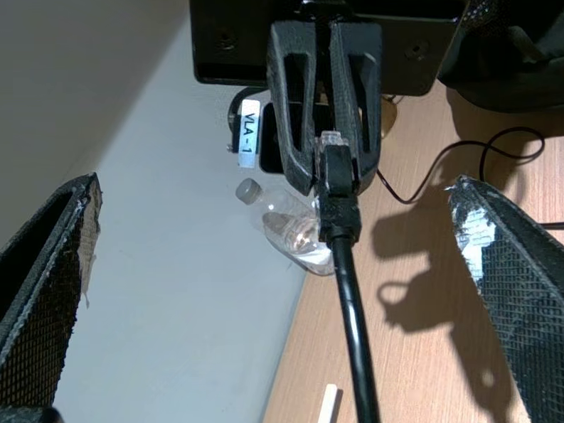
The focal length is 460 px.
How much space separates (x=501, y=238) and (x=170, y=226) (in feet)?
1.71

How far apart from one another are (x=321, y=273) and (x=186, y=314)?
212mm

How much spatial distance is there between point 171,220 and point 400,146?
0.37 meters

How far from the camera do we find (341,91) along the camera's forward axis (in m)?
0.17

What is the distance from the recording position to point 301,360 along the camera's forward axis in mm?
622

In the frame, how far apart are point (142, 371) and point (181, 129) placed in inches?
12.53

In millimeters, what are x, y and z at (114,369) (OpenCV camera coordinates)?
(-186, 176, 500)

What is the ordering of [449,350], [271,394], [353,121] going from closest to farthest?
[353,121], [449,350], [271,394]

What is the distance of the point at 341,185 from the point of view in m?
0.14

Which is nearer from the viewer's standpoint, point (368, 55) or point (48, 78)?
point (368, 55)

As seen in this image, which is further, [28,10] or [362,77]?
[28,10]

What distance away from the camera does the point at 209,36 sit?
209 millimetres

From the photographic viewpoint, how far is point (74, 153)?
520mm

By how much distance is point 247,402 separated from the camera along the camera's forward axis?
0.61 meters

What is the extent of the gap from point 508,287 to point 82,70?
1.868ft

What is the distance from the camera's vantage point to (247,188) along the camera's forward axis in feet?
2.00

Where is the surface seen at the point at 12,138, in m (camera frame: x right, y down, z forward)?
(-0.293, -0.079, 0.476)

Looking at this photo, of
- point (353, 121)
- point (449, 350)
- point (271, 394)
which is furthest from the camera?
point (271, 394)

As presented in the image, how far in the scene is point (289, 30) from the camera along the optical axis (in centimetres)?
18.4

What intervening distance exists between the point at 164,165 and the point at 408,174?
0.35 m

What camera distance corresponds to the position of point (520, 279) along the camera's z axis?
0.303ft

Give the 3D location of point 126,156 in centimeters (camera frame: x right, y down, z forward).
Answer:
(-19.5, -7.0, 56.6)
